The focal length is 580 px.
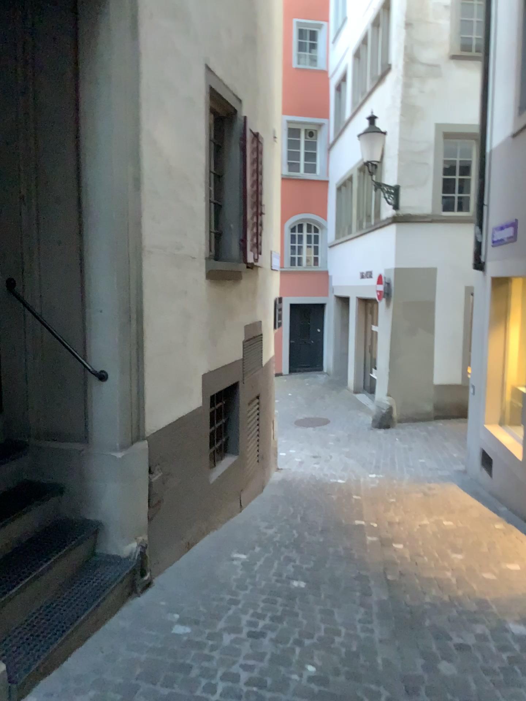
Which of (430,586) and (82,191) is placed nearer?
(82,191)

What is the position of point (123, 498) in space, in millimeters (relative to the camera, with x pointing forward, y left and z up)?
(3178, 760, -854)

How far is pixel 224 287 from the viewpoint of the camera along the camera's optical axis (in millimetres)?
4801

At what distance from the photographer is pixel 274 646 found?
2.79m

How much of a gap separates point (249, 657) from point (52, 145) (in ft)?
9.05

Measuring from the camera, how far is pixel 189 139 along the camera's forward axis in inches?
153

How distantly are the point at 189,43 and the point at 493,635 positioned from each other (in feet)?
13.2

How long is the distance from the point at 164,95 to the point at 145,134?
423 mm

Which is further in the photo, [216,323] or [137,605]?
[216,323]

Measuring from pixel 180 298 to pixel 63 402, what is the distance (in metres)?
0.99

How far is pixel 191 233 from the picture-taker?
3.94m

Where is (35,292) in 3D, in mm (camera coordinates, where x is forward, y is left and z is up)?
(3188, 1245, 274)

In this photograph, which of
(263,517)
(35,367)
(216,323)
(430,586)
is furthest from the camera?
(263,517)

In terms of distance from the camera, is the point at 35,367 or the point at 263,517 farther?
the point at 263,517

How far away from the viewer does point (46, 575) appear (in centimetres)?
268

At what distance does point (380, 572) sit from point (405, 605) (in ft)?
1.76

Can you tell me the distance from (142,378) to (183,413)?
0.72 metres

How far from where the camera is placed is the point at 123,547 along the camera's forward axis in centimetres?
321

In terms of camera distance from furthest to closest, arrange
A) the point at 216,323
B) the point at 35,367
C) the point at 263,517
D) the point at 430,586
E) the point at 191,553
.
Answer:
the point at 263,517 > the point at 216,323 > the point at 191,553 > the point at 430,586 > the point at 35,367

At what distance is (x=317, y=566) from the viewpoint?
3947 mm

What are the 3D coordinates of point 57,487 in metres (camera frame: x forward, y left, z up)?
(3.22, 1.14, -0.80)

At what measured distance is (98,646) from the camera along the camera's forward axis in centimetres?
261

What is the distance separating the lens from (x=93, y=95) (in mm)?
2984
